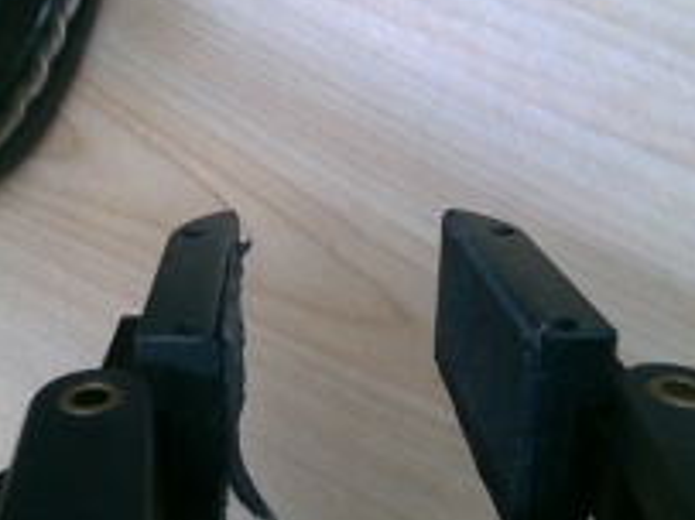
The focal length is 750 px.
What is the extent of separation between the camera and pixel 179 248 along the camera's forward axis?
0.298 ft

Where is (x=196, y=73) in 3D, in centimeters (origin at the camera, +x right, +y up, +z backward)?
(-3.3, 4.1, -16.0)

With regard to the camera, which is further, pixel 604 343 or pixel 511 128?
pixel 511 128

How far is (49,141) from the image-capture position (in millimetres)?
157

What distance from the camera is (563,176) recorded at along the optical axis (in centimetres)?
16.1

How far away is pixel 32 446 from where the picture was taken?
0.203ft

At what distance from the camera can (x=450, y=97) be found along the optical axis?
0.530 ft

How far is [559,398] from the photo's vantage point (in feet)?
0.251

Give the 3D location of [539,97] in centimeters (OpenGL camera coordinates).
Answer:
(4.1, 3.5, -16.2)

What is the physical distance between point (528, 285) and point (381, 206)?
0.254 ft

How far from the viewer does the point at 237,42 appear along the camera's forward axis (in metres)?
0.161

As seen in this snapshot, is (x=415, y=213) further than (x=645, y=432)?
Yes

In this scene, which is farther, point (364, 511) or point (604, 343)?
point (364, 511)

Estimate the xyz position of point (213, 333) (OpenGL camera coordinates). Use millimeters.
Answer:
(-13, -7, -73)

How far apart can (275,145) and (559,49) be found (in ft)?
0.213

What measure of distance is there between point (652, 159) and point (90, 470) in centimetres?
13.8

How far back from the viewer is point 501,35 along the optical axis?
0.163 m

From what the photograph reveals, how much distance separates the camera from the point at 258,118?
15.9 centimetres

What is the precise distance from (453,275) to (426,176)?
6.2 centimetres

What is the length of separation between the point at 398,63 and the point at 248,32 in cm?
3.4

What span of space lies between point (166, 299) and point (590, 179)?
4.34 inches
